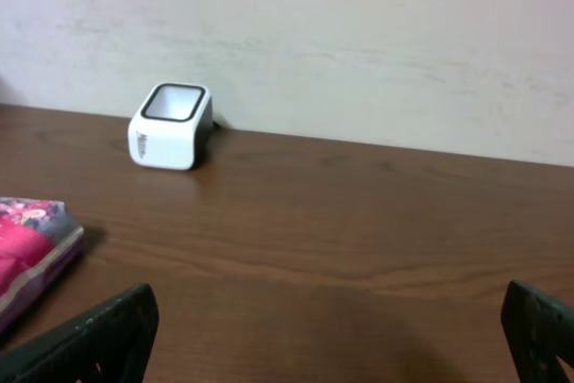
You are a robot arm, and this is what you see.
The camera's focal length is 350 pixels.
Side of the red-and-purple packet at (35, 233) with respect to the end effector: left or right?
Left
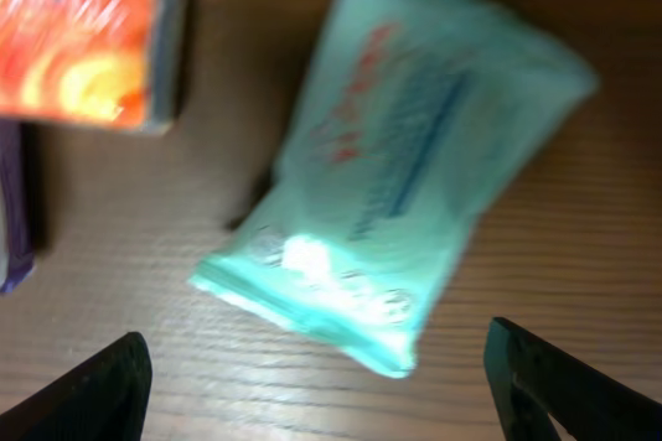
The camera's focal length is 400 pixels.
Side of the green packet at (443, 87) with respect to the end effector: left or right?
Right
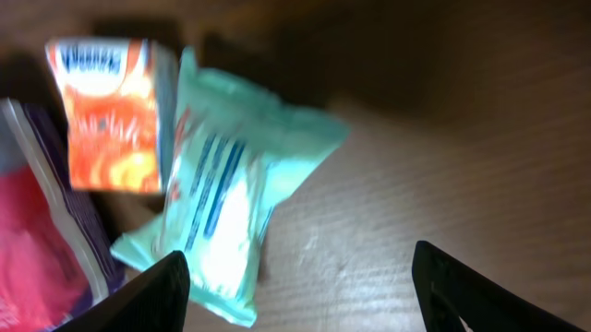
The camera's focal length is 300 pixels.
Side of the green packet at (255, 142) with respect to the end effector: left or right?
Left
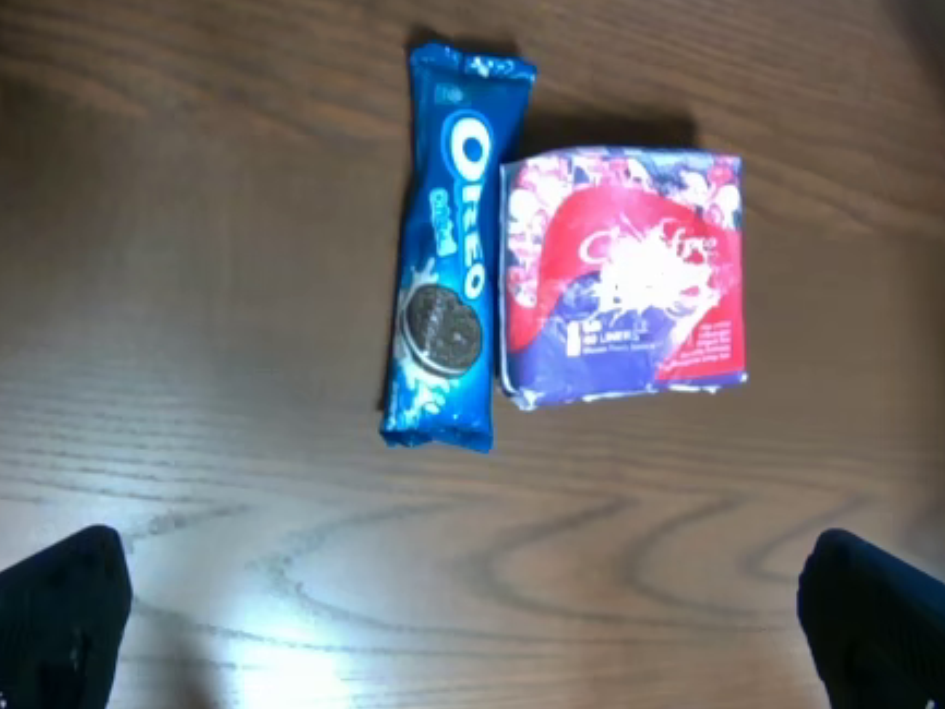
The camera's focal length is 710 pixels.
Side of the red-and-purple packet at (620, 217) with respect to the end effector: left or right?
Right
